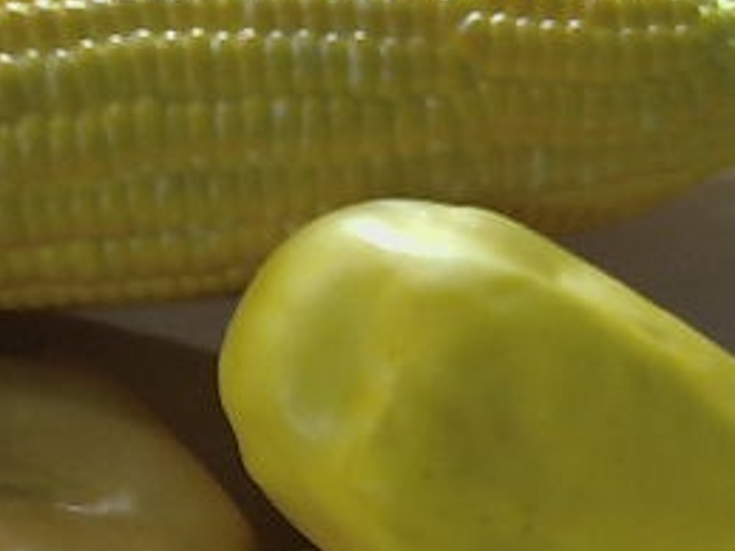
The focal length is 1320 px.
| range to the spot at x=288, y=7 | 8.0 in. |
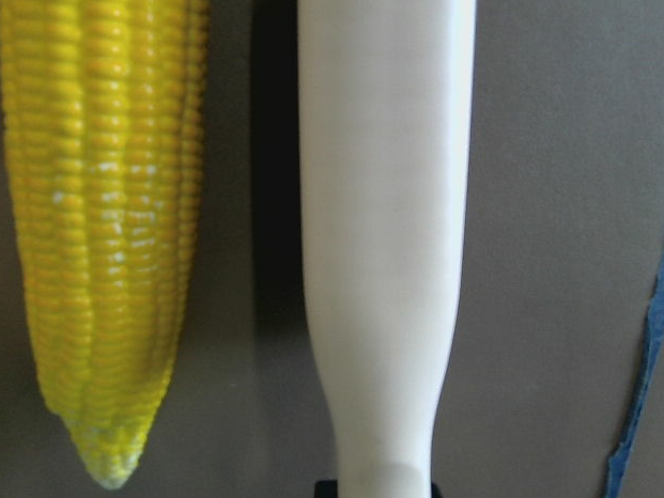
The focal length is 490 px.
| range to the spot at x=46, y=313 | 4.7 in. |
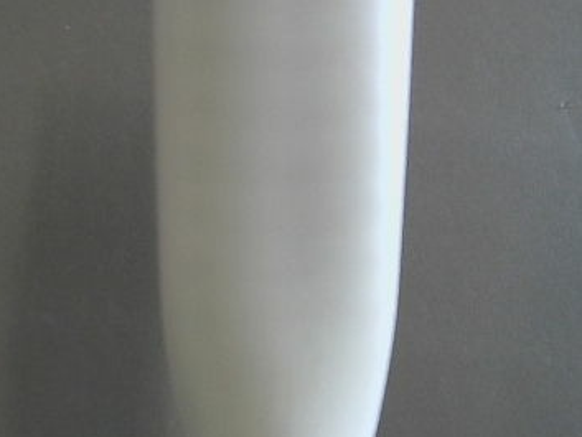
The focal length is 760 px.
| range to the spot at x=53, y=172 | 10.5 in. |
